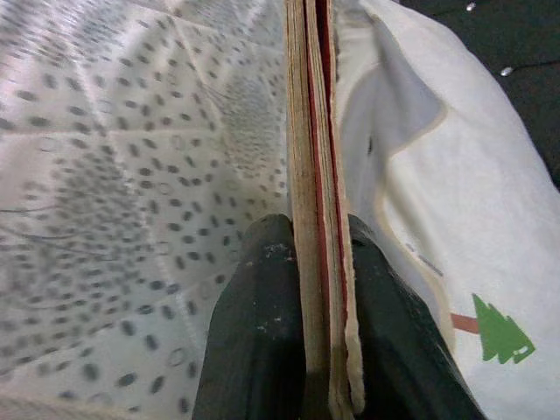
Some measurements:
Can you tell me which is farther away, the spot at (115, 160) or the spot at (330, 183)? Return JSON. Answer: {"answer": "spot at (115, 160)"}
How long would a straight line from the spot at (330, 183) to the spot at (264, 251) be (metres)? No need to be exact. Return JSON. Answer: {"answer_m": 0.02}
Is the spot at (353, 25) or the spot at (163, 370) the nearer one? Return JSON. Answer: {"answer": "spot at (163, 370)"}
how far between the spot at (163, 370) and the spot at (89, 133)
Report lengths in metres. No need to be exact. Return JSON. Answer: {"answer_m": 0.13}
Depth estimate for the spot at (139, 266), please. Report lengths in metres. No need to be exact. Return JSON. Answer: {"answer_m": 0.18}
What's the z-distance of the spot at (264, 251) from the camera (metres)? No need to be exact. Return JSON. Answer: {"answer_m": 0.07}
